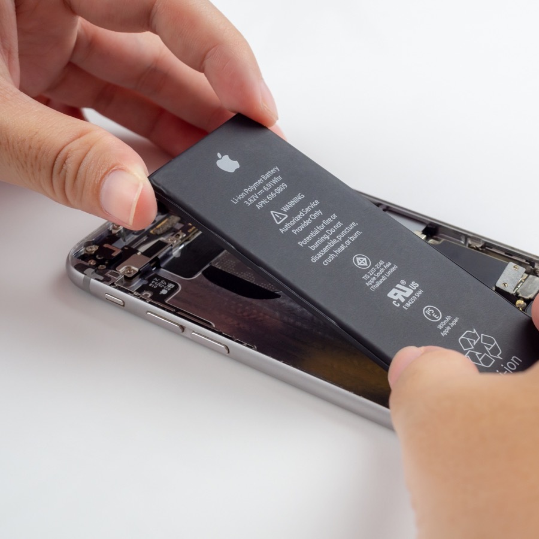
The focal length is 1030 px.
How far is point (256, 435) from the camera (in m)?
0.215
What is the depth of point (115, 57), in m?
0.288
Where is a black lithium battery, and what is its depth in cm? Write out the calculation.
Position in the image: (340, 250)
Opposite edges: (179, 155), (529, 365)
Size in pixels = √((529 − 179)² + (365 − 155)²) = 408 px
Actual size ≈ 8.9 cm
Depth = focal length × actual size / size in pixels = 1030 × 8.9 / 408 = 22.5 cm
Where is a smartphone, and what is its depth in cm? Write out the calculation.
Position in the image: (267, 313)
Opposite edges: (69, 277), (529, 313)
Size in pixels = √((529 − 69)² + (313 − 277)²) = 461 px
Actual size ≈ 10.7 cm
Depth = focal length × actual size / size in pixels = 1030 × 10.7 / 461 = 23.9 cm
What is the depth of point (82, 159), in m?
0.212
